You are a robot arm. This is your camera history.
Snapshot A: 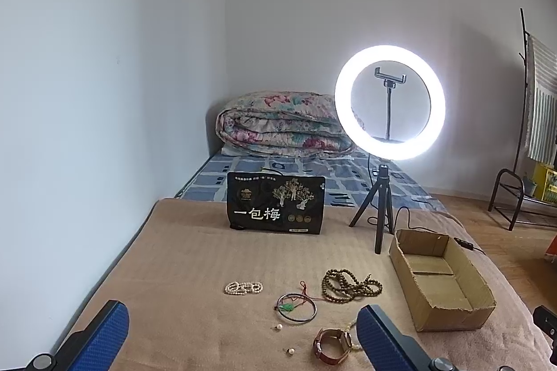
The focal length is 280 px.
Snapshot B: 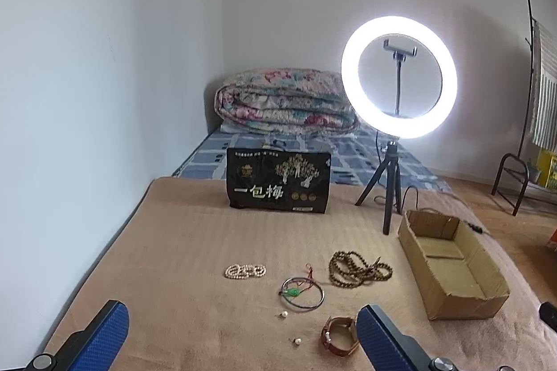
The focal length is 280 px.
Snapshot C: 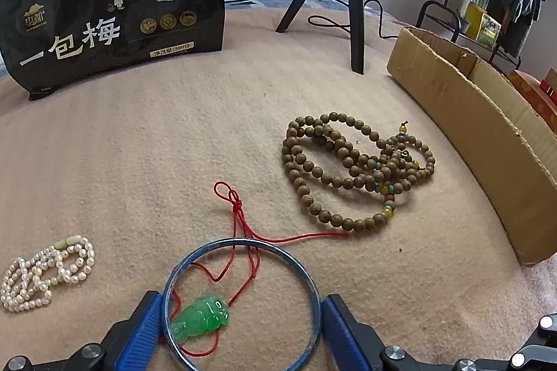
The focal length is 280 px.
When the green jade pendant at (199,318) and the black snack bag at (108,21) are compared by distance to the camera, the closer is the green jade pendant.
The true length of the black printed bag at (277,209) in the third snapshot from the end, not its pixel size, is 24.0 cm.
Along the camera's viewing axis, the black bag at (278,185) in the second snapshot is 62.0 cm out.
